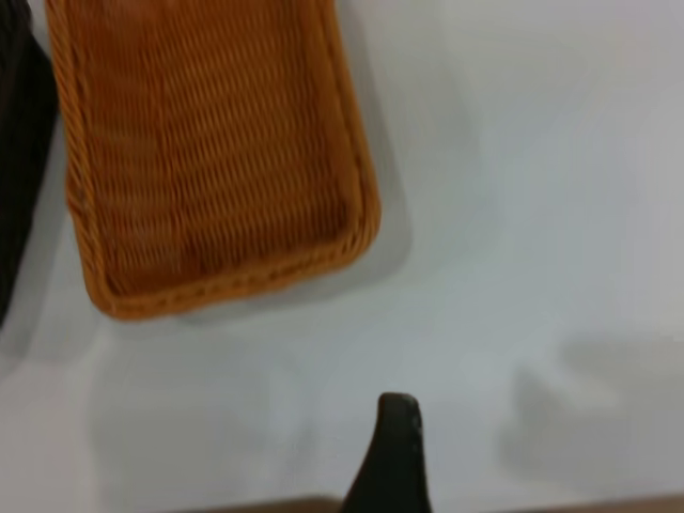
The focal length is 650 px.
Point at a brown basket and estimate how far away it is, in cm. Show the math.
Position in the image: (221, 184)
Opposite edges: (69, 162), (362, 130)
Size in the image = √((362 - 69)² + (162 - 130)²) = 295 px
Physical size ≈ 20.9 cm
Distance from the camera = focal length × physical size / size in the image = 650 × 20.9 / 295 = 46.1 cm
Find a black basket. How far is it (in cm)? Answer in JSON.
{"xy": [27, 80], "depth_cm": 49.5}
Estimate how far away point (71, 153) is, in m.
0.461
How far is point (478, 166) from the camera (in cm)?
45.5
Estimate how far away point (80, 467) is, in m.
0.508
